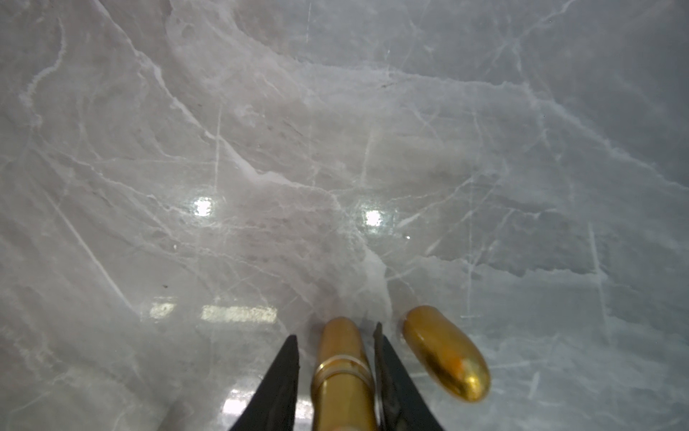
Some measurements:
The depth at the spot at pixel 270,342 is 4.2 in.
Looking at the spot at pixel 75,124 and the spot at pixel 318,365, the one further back is the spot at pixel 75,124.
Comparing how far the spot at pixel 169,26 and the spot at pixel 286,365 are from the camera, the farther is the spot at pixel 169,26.
From the lens, the spot at pixel 523,182 is about 4.4 in away.
The depth at the spot at pixel 65,406 is 4.1 in.
